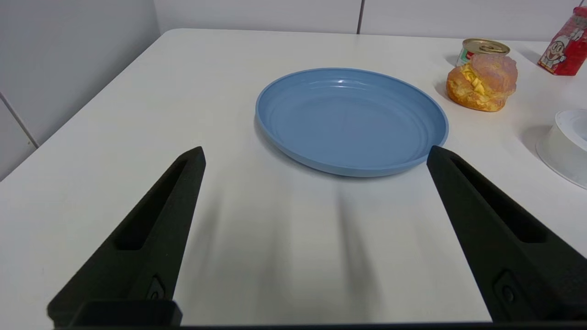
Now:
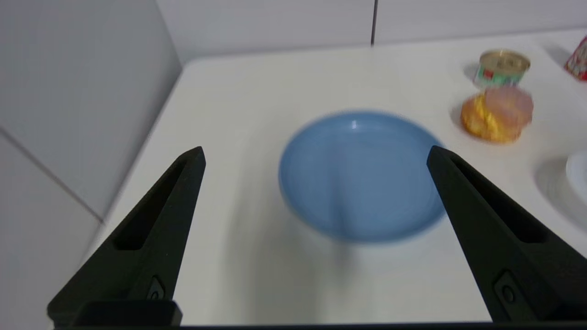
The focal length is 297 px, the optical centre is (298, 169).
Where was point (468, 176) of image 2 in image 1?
on the gripper
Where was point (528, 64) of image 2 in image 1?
[508, 50]
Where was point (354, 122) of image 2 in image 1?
[339, 78]
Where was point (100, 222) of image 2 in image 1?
[33, 148]
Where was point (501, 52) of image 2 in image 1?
[481, 40]
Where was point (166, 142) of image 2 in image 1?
[132, 85]
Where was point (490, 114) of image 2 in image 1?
[476, 79]
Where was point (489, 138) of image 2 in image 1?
[474, 104]
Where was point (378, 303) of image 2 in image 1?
[362, 234]
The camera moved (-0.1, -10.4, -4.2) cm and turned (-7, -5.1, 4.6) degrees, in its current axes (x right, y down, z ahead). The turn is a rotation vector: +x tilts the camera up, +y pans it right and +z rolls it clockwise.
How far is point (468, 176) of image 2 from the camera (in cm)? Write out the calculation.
Same point in image 1: it moves with the camera, so can't triangulate
Depth ≈ 10.1 cm
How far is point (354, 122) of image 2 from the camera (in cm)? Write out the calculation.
Same point in image 1: (339, 78)
Lens distortion: small
Corrected for the turn = (339, 78) rotated by (7, 5.1, -4.6) degrees = (360, 30)
Disparity in y = 30 − 122 = -92 px
Pixels from centre = 30 − 169 = -139 px
Depth = (focal length × move down − pixels from centre × move ahead) ÷ disparity = (297 × (-10.4) − (-139) × (-4.2)) ÷ (-92) = (-3088.8 − 583.8) ÷ (-92) = -3672.6 ÷ (-92) = 39.9 cm
